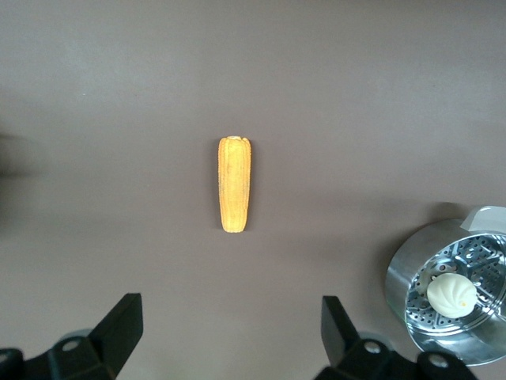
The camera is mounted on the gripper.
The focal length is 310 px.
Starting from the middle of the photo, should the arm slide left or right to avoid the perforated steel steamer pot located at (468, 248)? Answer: left
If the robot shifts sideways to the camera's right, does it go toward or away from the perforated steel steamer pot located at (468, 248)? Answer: toward
